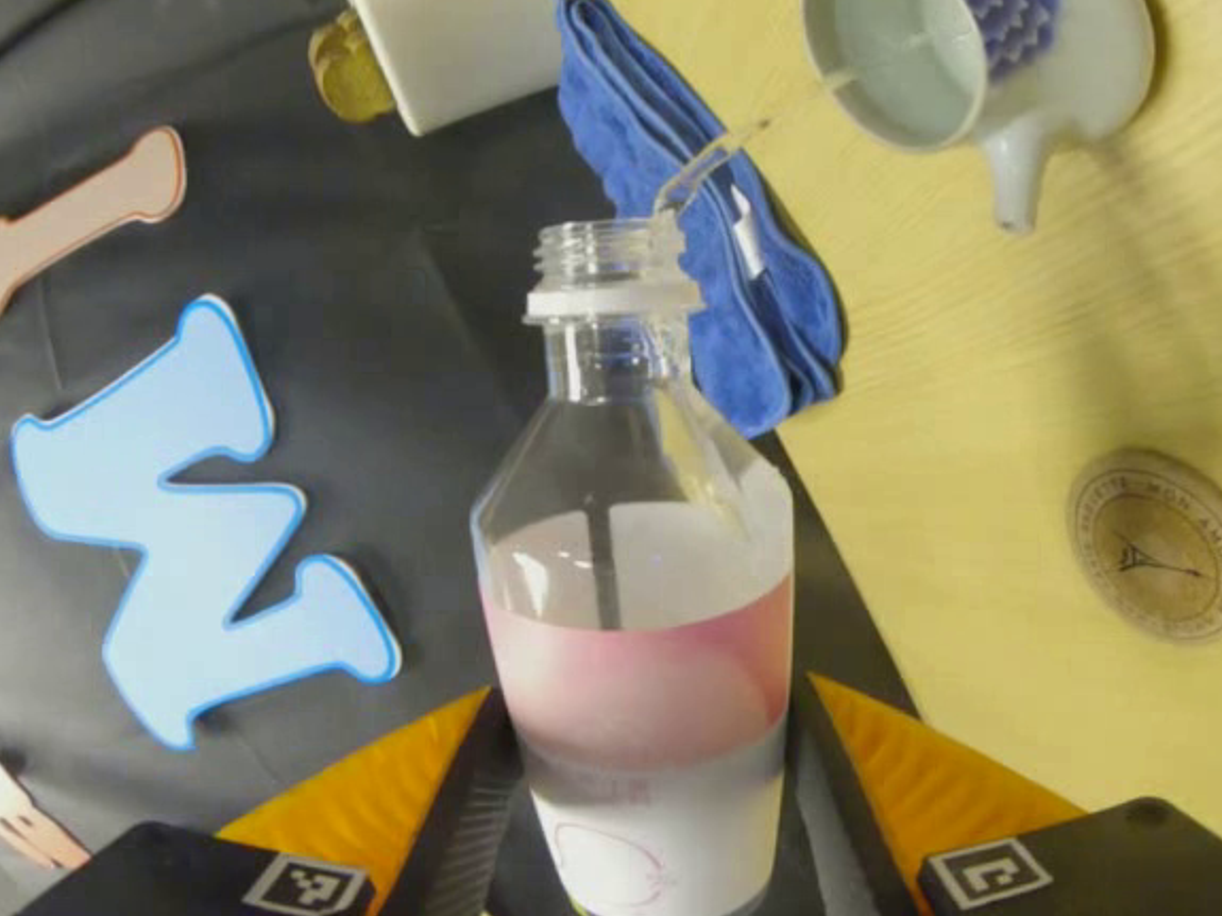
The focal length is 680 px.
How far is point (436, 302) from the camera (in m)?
0.484
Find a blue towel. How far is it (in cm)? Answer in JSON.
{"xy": [774, 328], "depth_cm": 43.7}
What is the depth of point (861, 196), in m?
0.306
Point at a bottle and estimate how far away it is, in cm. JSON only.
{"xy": [634, 509], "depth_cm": 10.2}
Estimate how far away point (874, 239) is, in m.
0.316
